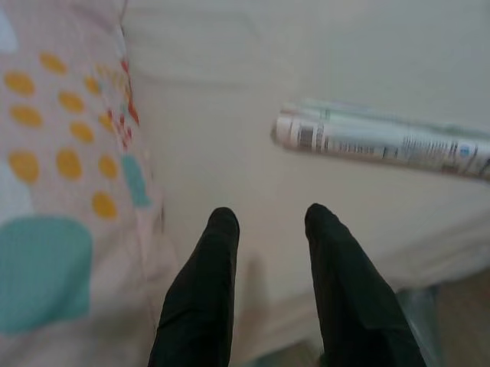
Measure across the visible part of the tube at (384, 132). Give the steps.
Physical span ≈ 3.4 cm
Opposite edges: (379, 163), (387, 115)
Apparent span = √((387 − 379)² + (163 − 115)²) = 49 px
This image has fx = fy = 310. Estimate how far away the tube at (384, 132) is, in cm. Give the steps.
Distance from the camera = focal length × physical span / apparent span = 310 × 3.4 / 49 = 21.5 cm
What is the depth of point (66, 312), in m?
0.13
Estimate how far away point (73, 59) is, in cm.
20.1
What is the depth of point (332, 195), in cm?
20.7
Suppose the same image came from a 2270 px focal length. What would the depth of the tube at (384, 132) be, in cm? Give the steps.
Distance from the camera = focal length × physical span / apparent span = 2270 × 3.4 / 49 = 157.5 cm
